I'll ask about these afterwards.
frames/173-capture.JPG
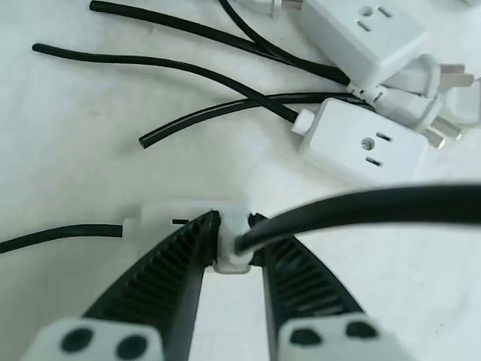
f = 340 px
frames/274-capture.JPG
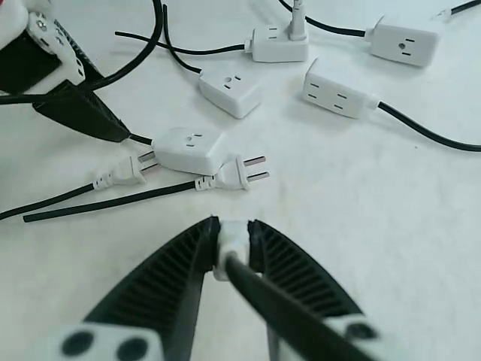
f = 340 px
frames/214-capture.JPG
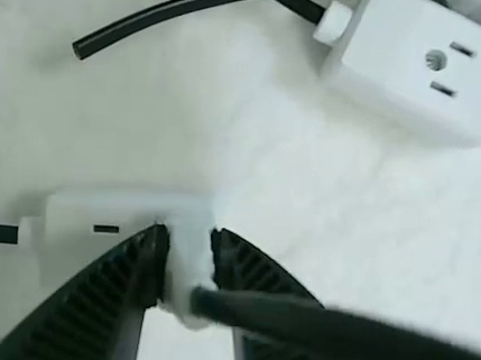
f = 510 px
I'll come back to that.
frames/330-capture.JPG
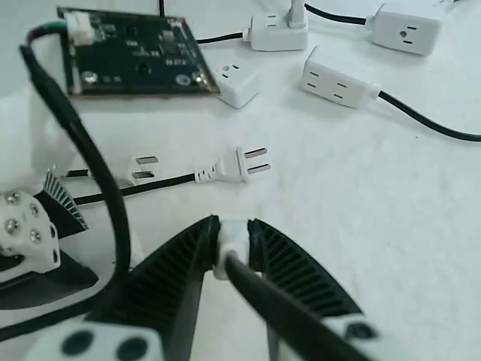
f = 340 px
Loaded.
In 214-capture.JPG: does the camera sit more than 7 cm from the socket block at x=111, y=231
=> Yes
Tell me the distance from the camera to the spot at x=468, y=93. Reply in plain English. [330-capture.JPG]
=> The depth at the spot at x=468, y=93 is 23.5 cm.
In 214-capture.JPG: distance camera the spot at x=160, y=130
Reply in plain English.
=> The z-distance from the camera to the spot at x=160, y=130 is 13.7 cm.
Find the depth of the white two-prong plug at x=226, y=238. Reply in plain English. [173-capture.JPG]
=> From where the picture was taken, the white two-prong plug at x=226, y=238 is about 12.1 cm away.
